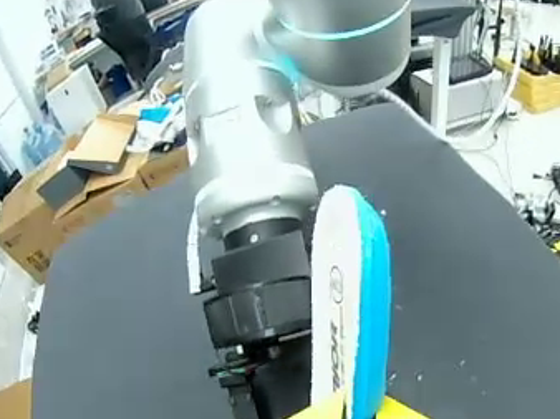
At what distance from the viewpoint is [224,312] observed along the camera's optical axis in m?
0.180

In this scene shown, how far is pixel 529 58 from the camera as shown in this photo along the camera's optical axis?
62.84 inches

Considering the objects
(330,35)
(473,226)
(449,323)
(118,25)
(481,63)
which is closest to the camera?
(330,35)

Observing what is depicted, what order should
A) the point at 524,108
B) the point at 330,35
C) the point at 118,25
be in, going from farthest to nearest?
the point at 118,25 > the point at 524,108 > the point at 330,35

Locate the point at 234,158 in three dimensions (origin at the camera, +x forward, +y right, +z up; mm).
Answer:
(242, -32, 36)

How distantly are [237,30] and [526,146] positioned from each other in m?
1.777

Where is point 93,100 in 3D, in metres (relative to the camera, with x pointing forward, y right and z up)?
(3.161, -1.979, 1.183)

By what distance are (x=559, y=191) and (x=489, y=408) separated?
58.70 inches

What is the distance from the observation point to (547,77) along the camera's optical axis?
5.010 ft

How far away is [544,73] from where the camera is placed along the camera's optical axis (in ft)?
5.110

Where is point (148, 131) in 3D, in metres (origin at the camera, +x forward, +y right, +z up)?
(1.228, -0.499, 0.299)

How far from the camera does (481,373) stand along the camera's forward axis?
0.232 meters

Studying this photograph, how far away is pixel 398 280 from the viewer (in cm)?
32.0

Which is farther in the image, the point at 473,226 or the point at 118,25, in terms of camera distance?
the point at 118,25

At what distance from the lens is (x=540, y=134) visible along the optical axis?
152.7 cm

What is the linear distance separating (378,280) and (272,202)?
15.5 cm

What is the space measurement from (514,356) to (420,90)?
160.9 centimetres

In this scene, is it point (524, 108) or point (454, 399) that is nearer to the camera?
point (454, 399)

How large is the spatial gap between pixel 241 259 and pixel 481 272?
9.18 inches

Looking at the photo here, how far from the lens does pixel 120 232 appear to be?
0.520 meters

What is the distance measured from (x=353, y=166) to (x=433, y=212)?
13.2 cm

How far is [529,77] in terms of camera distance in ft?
5.081
